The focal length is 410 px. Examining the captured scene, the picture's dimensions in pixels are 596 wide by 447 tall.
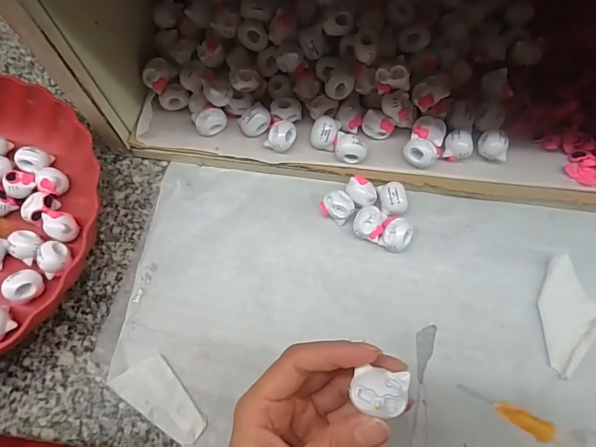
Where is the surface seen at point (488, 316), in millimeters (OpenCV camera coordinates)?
(137, 67, 298)

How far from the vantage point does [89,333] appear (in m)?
0.31

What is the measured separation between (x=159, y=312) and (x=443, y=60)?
0.987ft

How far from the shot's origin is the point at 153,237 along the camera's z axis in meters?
0.32

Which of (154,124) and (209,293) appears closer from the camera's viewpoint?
(209,293)

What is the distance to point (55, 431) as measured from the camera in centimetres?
28.2

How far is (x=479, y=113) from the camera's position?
33.4 cm

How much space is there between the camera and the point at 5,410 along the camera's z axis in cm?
28.9

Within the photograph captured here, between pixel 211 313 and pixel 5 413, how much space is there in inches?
6.11

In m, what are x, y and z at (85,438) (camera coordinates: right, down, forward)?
(-0.143, 0.145, 0.280)

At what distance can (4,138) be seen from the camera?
364 mm

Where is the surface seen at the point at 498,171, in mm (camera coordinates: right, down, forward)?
(160, -41, 330)

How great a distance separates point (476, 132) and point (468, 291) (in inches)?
5.03

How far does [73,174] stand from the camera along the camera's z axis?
0.36m

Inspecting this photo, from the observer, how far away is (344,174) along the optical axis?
0.33m

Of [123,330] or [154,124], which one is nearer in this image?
[123,330]

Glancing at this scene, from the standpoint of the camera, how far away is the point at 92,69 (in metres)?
0.28

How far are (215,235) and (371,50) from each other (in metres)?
0.18

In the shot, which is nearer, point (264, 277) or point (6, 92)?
point (264, 277)

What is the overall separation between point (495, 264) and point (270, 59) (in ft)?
0.79

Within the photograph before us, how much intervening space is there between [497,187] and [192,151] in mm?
246
